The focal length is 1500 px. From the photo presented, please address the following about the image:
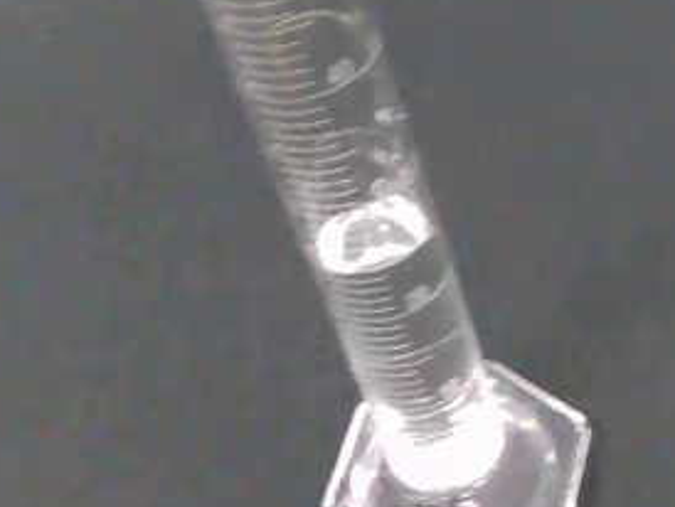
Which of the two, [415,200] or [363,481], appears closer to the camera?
[415,200]

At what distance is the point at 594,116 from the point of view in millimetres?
419

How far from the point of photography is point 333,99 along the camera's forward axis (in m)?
0.255

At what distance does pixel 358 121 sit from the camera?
10.22 inches

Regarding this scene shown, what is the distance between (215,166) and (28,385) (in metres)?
0.088

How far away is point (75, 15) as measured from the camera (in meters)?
0.525

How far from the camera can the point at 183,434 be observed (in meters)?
0.375

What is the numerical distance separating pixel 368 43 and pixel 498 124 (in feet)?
0.587

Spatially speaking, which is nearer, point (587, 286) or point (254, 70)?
point (254, 70)

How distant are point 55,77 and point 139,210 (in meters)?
0.083

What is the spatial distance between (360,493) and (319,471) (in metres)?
0.019

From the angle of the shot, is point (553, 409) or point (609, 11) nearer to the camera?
point (553, 409)

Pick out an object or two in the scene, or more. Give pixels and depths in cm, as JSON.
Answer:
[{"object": "graduated cylinder", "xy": [348, 239], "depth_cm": 27.7}]

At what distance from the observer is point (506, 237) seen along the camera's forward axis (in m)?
0.395

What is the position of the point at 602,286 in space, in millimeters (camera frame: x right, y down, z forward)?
(66, 8, 374)

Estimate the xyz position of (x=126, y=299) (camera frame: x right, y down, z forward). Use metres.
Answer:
(-0.058, 0.013, 0.416)

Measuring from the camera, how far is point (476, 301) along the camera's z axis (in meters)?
0.381

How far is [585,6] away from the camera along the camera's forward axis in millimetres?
457
